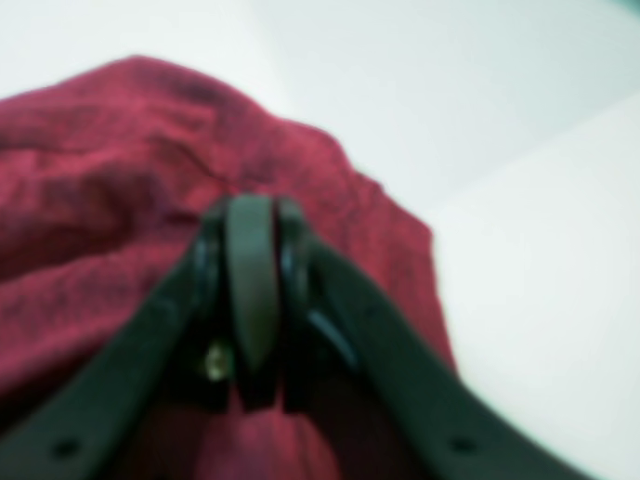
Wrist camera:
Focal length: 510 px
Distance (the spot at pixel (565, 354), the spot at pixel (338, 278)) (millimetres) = 105
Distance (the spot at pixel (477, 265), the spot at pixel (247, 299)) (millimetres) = 104
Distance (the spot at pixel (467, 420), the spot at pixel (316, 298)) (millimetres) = 36
